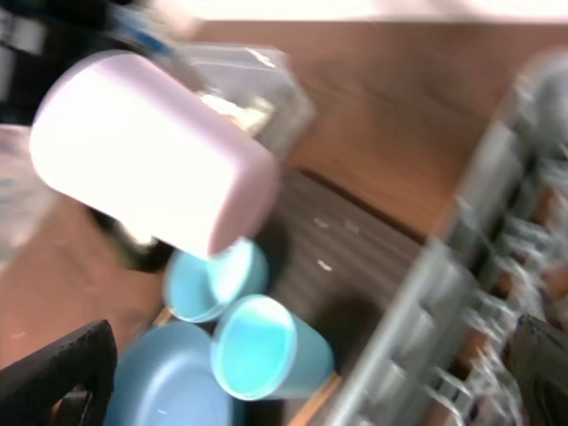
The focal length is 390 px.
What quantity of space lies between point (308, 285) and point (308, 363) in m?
0.112

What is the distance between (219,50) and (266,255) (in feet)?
1.128

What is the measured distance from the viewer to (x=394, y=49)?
0.514m

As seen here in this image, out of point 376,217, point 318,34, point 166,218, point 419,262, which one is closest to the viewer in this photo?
point 166,218

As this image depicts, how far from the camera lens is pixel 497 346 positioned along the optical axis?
0.874 feet

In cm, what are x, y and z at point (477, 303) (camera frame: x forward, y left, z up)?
(28.8, -15.1, -7.1)

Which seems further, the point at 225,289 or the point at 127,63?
the point at 225,289

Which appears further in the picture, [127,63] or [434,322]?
[434,322]

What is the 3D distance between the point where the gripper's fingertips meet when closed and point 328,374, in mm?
270

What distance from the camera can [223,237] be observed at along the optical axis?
172 mm

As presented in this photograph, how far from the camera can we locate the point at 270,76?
542mm

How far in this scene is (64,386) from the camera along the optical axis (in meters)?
0.075

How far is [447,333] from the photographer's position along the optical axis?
27.2cm

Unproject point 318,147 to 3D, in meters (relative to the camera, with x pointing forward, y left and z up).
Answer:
(0.505, -0.047, 0.086)

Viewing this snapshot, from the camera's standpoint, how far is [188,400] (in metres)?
0.423

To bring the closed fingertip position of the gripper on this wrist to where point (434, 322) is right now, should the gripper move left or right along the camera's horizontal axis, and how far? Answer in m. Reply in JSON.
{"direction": "right", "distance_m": 0.096}

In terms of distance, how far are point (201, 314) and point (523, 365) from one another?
1.299 feet

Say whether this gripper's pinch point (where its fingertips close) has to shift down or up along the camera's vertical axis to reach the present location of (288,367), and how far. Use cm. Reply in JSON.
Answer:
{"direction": "down", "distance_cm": 7.8}

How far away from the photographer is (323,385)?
0.342 m

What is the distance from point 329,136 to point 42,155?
1.239 feet

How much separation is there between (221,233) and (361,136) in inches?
13.39

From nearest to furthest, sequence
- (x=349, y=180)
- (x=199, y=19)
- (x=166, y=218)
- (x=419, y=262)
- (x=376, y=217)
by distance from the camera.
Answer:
1. (x=166, y=218)
2. (x=419, y=262)
3. (x=376, y=217)
4. (x=349, y=180)
5. (x=199, y=19)

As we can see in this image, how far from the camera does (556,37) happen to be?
0.376m

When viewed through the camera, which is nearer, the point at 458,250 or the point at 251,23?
the point at 458,250

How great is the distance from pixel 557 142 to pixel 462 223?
0.138 meters

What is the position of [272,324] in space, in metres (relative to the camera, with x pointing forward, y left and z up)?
(0.349, 0.009, -0.101)

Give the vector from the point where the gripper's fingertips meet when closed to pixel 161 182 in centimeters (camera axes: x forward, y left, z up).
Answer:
(6.7, 5.8, 4.7)
